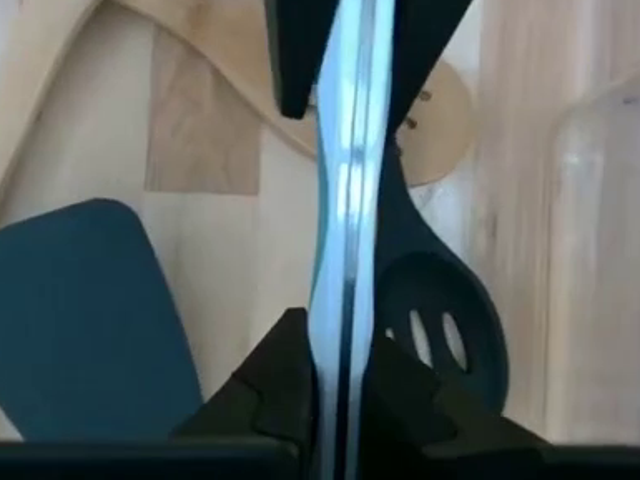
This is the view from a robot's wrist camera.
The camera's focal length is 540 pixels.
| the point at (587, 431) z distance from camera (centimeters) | 23.6 |
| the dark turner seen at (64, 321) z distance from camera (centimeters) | 18.0 |
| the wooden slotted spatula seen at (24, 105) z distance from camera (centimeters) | 20.6 |
